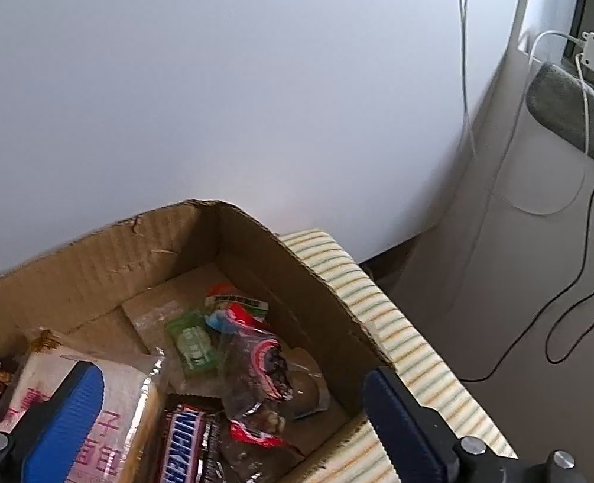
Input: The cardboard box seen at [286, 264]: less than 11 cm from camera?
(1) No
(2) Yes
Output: (1) No
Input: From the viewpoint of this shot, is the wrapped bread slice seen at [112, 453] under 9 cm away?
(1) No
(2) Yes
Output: (1) No
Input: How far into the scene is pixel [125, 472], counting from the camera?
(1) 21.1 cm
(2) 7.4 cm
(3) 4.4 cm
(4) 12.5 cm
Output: (4) 12.5 cm
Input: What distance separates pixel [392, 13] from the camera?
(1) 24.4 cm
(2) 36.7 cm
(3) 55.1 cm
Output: (1) 24.4 cm
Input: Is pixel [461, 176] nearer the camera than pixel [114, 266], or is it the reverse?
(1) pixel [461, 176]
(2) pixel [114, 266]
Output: (2) pixel [114, 266]
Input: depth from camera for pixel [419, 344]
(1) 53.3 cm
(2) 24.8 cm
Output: (2) 24.8 cm
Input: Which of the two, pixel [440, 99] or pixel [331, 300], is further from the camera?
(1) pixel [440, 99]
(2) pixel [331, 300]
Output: (1) pixel [440, 99]
